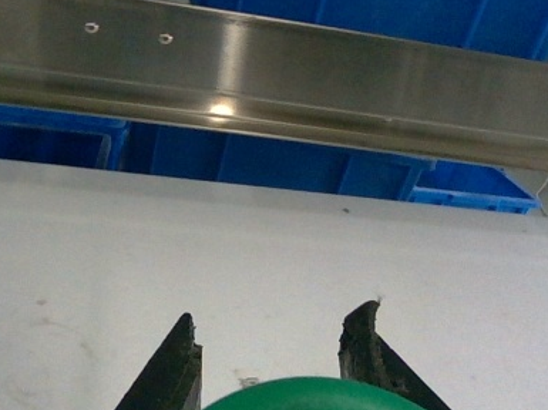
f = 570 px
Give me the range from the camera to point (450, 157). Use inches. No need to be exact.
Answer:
Looks like 20 in.
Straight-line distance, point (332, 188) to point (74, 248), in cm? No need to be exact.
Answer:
Somewhere around 50 cm.
